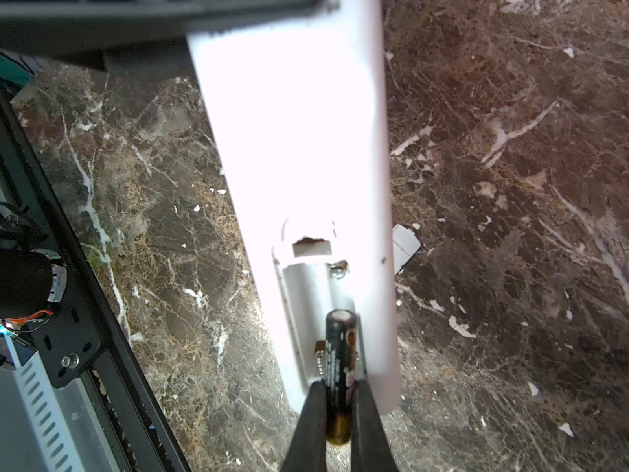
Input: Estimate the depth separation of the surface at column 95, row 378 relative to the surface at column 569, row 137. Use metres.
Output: around 0.094 meters
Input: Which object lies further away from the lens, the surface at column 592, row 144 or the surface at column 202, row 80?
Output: the surface at column 592, row 144
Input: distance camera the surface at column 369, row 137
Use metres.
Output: around 0.069 meters
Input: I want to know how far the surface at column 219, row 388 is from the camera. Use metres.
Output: around 0.238 meters
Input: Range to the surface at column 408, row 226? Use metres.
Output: around 0.212 meters
